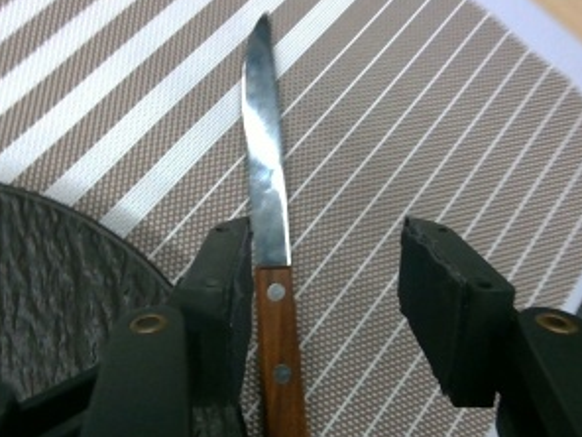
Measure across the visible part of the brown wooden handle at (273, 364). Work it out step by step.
Physical span ≈ 1.3 cm
Edges: (260, 366), (299, 363)
Apparent span = √((299 − 260)² + (366 − 363)²) = 39 px
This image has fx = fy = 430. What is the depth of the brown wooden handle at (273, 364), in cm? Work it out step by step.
Depth = focal length × physical span / apparent span = 430 × 1.3 / 39 = 14.3 cm
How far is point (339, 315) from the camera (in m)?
0.161
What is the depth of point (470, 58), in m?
0.194
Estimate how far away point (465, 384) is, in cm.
7.6
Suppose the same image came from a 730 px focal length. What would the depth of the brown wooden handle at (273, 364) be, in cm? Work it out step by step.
Depth = focal length × physical span / apparent span = 730 × 1.3 / 39 = 24.3 cm
